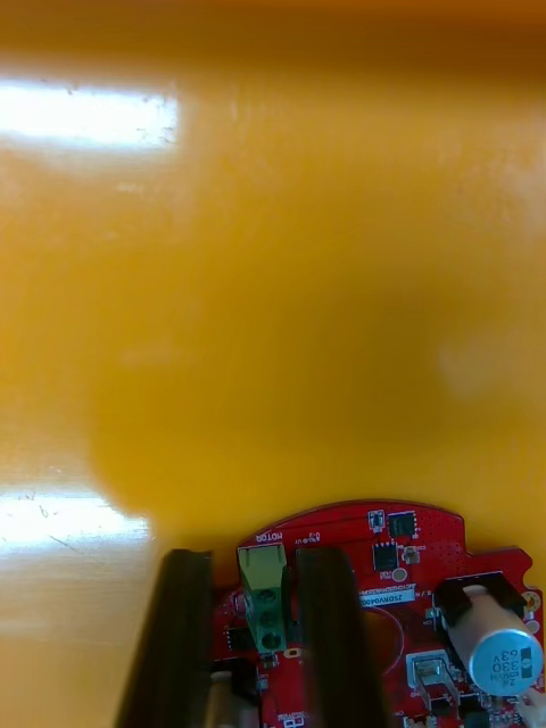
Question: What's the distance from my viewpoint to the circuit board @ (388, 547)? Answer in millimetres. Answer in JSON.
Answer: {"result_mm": 105}

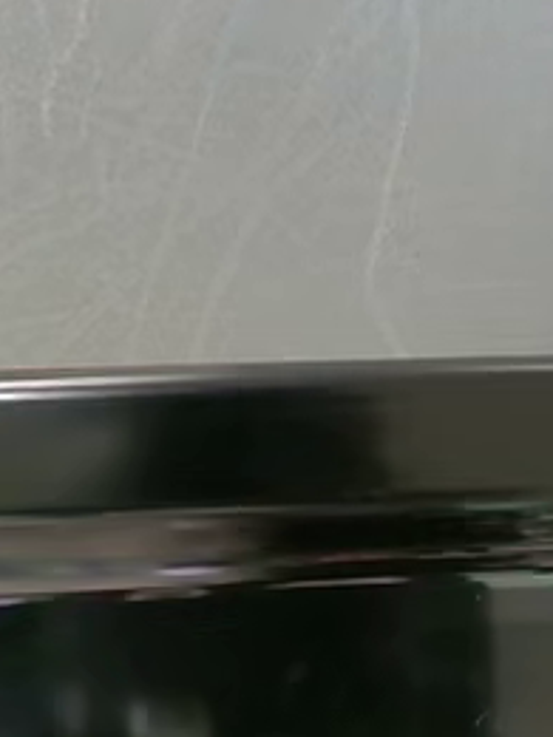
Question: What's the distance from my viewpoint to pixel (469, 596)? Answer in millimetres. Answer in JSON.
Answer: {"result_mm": 128}

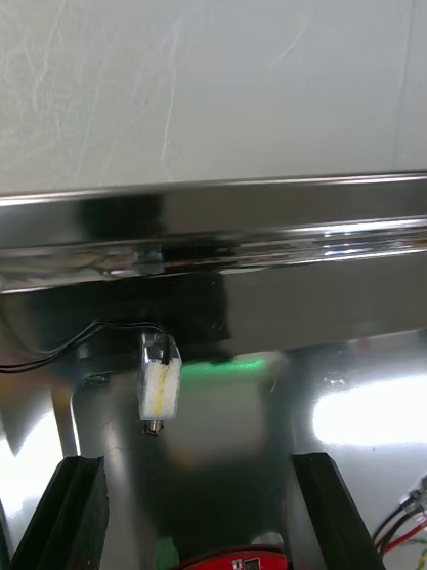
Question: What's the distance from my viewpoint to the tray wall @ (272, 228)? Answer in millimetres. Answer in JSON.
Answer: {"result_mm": 96}

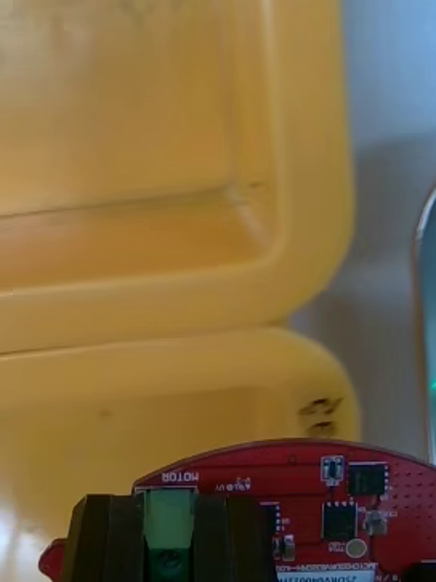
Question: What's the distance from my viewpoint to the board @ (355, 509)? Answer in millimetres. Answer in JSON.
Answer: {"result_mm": 133}

